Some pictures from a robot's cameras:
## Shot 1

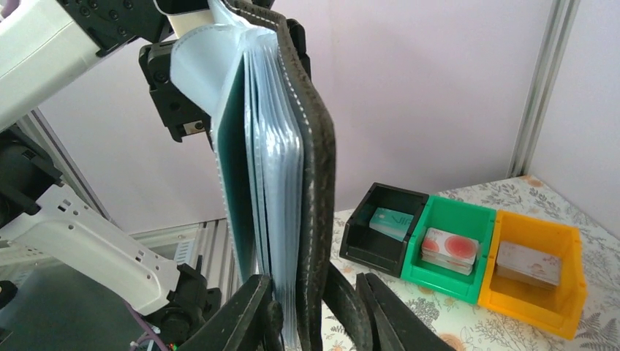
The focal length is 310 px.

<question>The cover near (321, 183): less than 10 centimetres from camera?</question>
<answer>Yes.</answer>
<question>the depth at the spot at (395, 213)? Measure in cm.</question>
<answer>69.0 centimetres.</answer>
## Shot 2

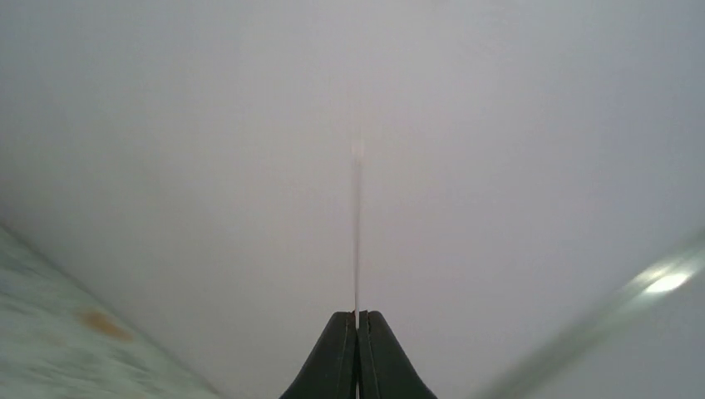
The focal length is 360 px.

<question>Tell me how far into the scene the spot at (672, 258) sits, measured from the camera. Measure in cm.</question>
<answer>52.1 centimetres.</answer>
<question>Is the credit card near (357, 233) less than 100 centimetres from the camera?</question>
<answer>Yes.</answer>
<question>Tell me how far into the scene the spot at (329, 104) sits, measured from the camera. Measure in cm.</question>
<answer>48.8 centimetres.</answer>
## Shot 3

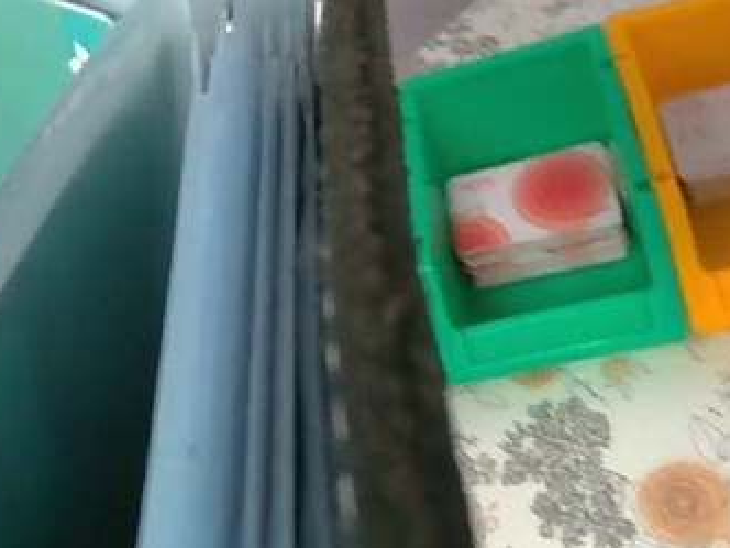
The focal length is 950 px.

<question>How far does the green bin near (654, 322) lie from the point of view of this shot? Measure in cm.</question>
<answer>47.3 centimetres.</answer>
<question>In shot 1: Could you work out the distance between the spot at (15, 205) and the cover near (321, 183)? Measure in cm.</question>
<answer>38.1 centimetres.</answer>
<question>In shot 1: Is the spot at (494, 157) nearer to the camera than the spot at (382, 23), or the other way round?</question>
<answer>The spot at (382, 23).</answer>
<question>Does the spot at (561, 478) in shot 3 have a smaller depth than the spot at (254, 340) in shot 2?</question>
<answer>Yes.</answer>
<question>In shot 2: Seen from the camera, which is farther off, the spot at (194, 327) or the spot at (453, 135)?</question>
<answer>The spot at (194, 327).</answer>
